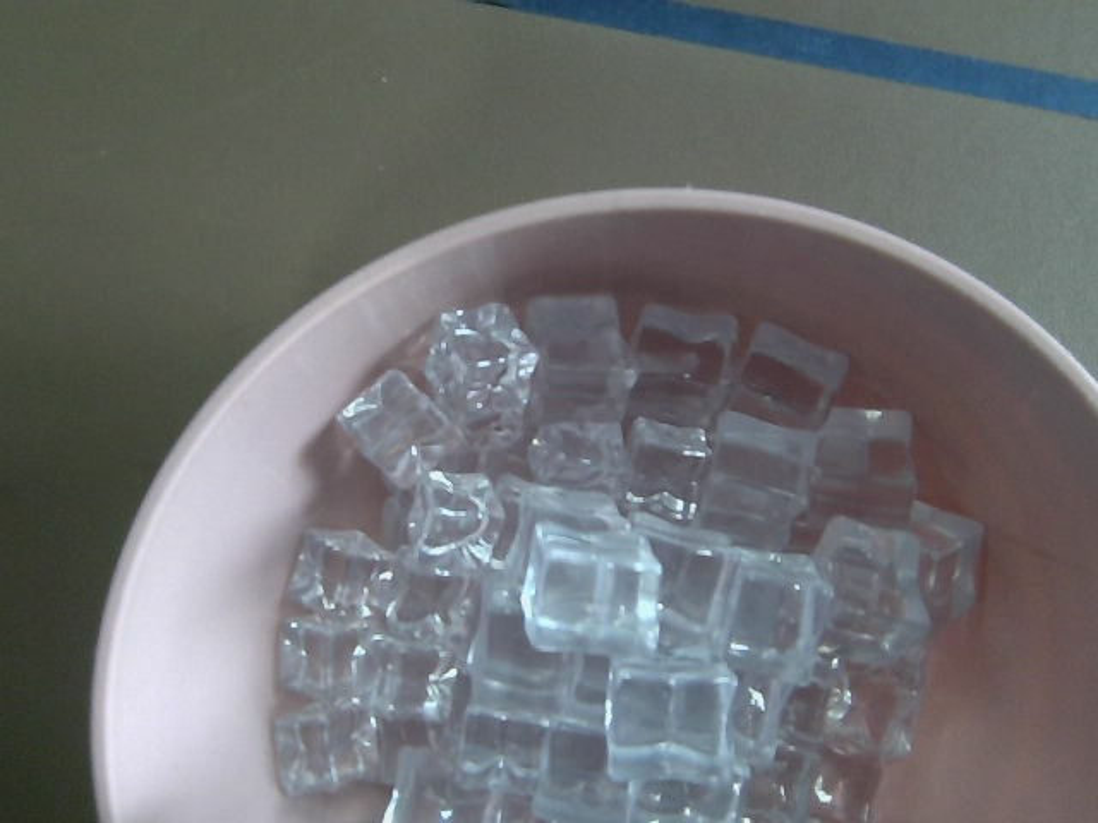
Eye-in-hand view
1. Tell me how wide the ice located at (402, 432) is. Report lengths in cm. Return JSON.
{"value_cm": 2.3}
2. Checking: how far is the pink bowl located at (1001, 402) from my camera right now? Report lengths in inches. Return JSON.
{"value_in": 6.0}
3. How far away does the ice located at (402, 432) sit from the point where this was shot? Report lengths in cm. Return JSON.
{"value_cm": 18.1}
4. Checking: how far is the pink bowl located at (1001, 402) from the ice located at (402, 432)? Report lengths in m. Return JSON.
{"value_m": 0.124}
